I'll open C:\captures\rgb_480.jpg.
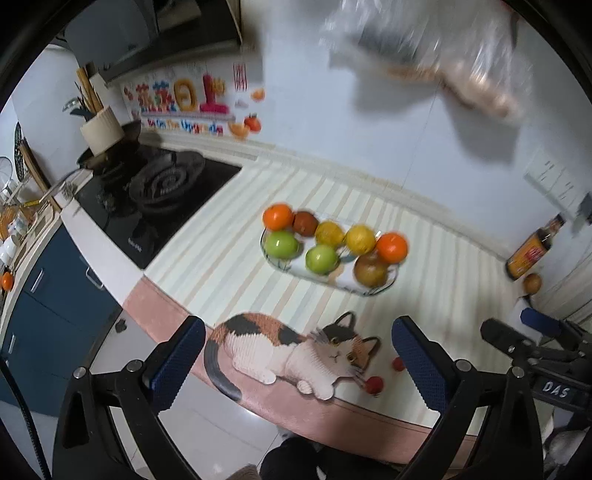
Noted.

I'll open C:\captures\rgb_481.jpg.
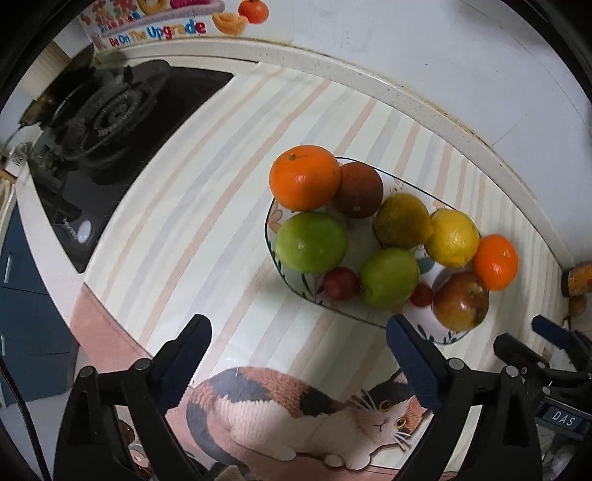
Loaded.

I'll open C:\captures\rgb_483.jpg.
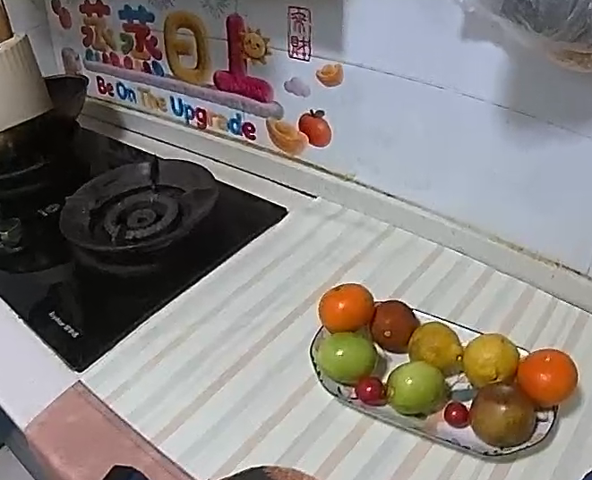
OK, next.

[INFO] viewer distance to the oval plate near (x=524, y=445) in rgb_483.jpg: 47.6 centimetres
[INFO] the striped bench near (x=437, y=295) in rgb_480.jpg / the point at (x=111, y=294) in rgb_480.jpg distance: 73.5 centimetres
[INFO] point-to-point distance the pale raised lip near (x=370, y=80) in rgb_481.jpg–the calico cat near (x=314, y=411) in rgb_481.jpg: 44.8 centimetres
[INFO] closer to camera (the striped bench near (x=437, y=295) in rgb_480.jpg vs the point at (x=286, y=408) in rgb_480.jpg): the point at (x=286, y=408) in rgb_480.jpg
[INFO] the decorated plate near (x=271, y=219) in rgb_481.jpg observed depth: 21.3 centimetres
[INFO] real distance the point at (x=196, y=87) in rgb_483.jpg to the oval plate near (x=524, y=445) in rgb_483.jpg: 79.5 centimetres
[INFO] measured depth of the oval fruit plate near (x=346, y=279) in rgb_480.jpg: 42.2 centimetres
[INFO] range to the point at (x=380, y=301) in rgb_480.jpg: 40.7 centimetres
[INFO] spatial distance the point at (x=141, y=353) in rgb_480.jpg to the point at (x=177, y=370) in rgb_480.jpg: 137.0 centimetres
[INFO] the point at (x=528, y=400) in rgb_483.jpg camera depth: 48.6 centimetres
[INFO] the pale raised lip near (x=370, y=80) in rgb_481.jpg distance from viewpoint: 26.2 centimetres
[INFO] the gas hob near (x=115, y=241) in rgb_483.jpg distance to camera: 77.4 centimetres
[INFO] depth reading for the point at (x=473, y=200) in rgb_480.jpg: 42.8 centimetres
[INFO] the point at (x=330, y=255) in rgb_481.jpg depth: 18.2 centimetres
